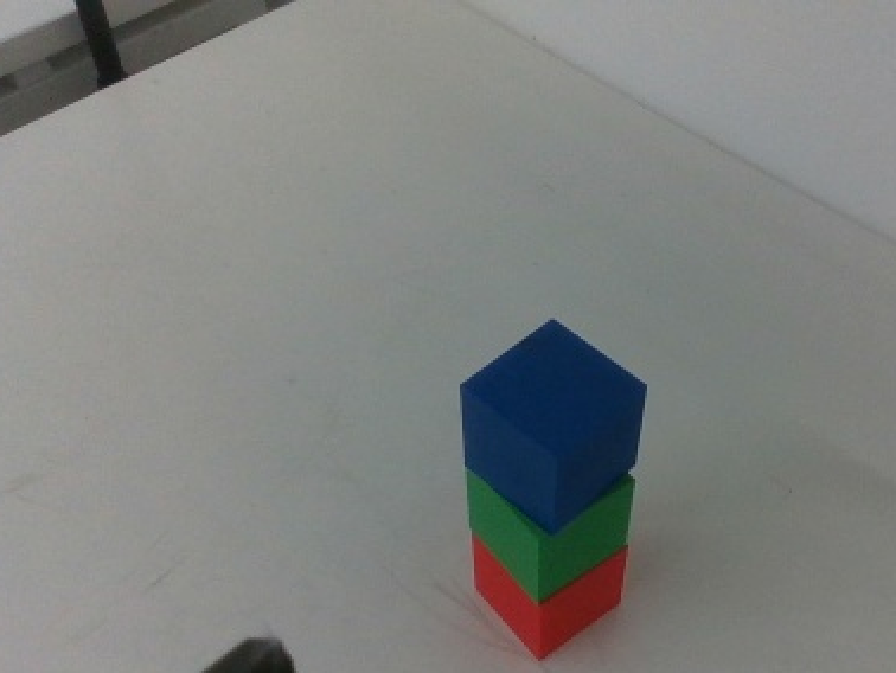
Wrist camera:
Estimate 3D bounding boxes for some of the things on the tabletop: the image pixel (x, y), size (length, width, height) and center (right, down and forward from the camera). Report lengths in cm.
1. red cube: [546, 626]; [6.7, 3.7, 4.4]; [4.5, 12.2, 47.4] cm

